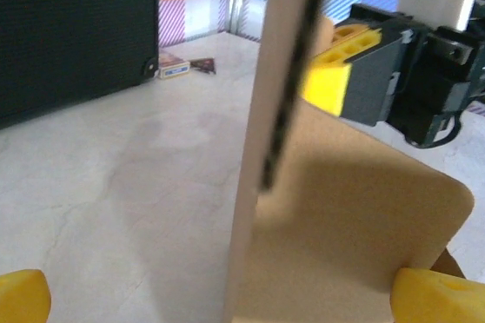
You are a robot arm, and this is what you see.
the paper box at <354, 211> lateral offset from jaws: Right: 0.034 m.
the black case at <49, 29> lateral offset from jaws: Left: 0.186 m.
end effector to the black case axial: 0.334 m.
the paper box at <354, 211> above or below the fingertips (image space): Above.
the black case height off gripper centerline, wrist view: Up: 0.038 m.
